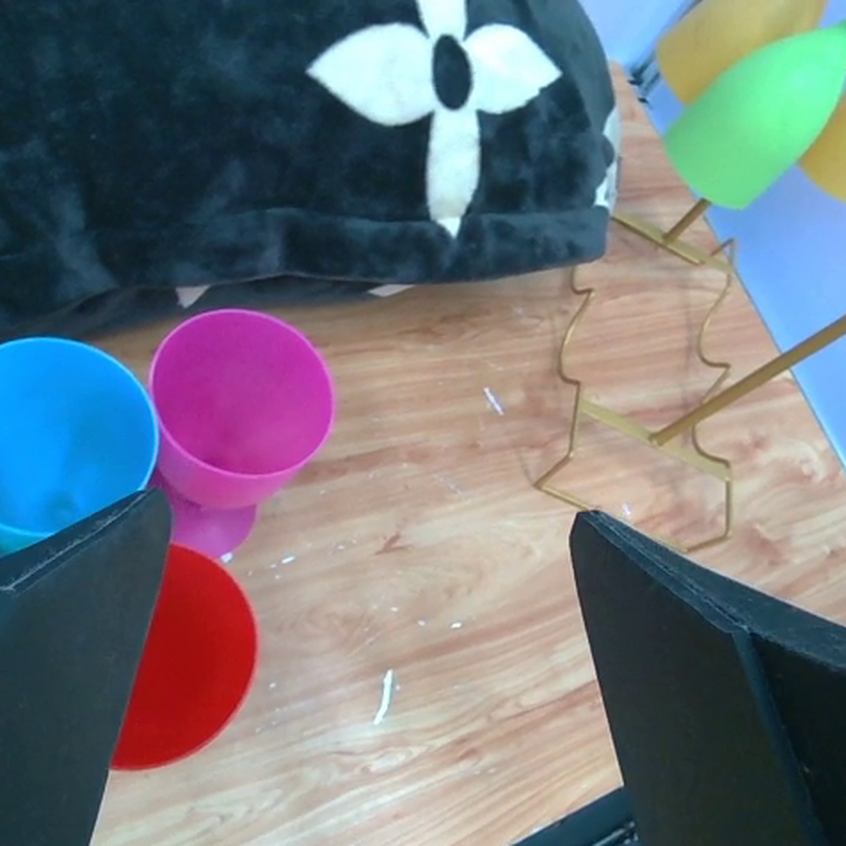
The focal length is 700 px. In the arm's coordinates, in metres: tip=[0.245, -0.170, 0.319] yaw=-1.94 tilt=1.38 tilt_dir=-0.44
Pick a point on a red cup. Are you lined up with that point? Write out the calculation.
Red cup: pixel (201, 653)
Spot straight below the gripper: (241, 645)
Gap right in the picture ~ -0.010 m
Gap up in the picture ~ 0.004 m
Picture right, in the arm's axes = (cos(yaw), sin(yaw)) = (cos(-1.94), sin(-1.94)) = (-0.361, -0.933)
Picture up, in the arm's axes = (-sin(yaw), cos(yaw)) = (0.933, -0.361)
Move = gap right * picture right + gap up * picture up = -0.010 * (-0.361, -0.933) + 0.004 * (0.933, -0.361) = (0.007, 0.008) m
Goal = tip + move = (0.245, -0.170) + (0.007, 0.008) = (0.252, -0.162) m
Length of the move = sqrt(0.007**2 + 0.008**2) = 0.011 m
Lined up (within 0.02 m)? 0.011 < 0.02, so yes
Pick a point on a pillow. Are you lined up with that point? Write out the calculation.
Pillow: pixel (43, 167)
Spot straight below the gripper: (241, 645)
Gap right in the picture ~ -0.117 m
Gap up in the picture ~ 0.194 m
Picture right, in the arm's axes = (cos(yaw), sin(yaw)) = (cos(-1.94), sin(-1.94)) = (-0.361, -0.933)
Picture up, in the arm's axes = (-sin(yaw), cos(yaw)) = (0.933, -0.361)
Move = gap right * picture right + gap up * picture up = -0.117 * (-0.361, -0.933) + 0.194 * (0.933, -0.361) = (0.223, 0.039) m
Goal = tip + move = (0.245, -0.170) + (0.223, 0.039) = (0.468, -0.131) m
Length of the move = sqrt(0.223**2 + 0.039**2) = 0.226 m
Lined up (within 0.02 m)? 0.226 >= 0.02, so no
